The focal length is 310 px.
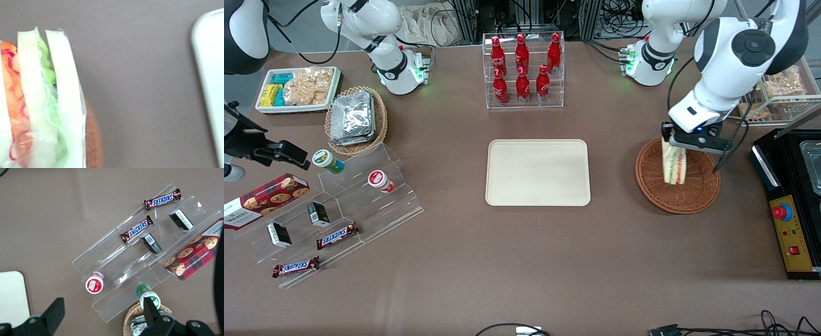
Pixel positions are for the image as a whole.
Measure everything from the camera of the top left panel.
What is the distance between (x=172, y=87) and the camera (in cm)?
45.0

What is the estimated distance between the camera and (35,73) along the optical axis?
154 millimetres

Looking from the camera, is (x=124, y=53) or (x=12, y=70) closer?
(x=12, y=70)

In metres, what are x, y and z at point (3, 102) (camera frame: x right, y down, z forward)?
(-0.053, 0.009, 0.142)

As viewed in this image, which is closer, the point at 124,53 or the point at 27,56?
the point at 27,56

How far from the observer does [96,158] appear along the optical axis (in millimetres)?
389

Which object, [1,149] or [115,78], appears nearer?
[1,149]

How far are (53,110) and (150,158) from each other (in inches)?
13.18

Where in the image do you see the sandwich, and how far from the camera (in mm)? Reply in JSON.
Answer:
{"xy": [36, 121], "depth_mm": 136}

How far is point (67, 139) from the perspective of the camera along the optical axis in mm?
134

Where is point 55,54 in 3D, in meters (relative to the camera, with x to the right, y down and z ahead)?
(-0.032, -0.016, 0.168)

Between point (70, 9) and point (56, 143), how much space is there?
0.33 metres

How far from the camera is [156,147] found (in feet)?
1.48

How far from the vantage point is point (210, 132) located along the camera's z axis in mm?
457

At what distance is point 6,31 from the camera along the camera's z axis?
42.7 cm

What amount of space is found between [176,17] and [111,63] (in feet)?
0.36

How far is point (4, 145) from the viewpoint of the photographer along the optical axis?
0.13m

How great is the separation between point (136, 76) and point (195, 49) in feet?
0.29
